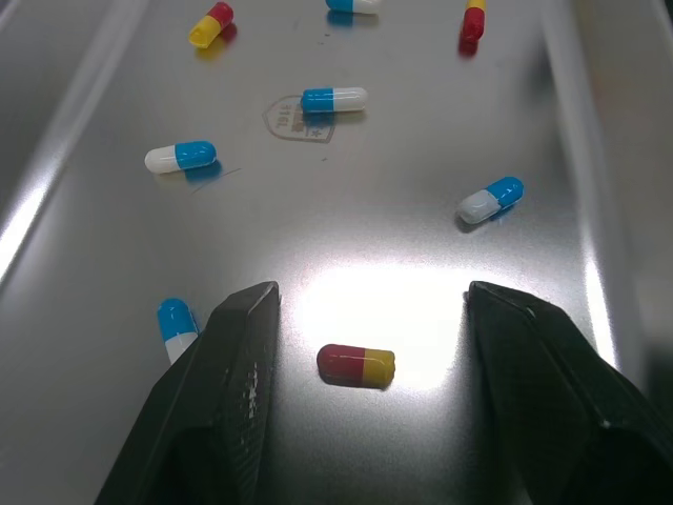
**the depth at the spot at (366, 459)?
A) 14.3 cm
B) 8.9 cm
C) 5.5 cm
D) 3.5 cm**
B

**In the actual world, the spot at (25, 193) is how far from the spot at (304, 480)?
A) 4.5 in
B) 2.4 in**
A

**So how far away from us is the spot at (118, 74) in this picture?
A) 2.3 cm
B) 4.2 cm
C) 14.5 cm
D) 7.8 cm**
C

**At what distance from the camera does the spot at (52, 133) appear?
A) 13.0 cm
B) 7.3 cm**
A

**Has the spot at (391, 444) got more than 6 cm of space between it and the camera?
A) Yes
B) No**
A

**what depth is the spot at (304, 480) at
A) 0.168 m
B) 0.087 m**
B

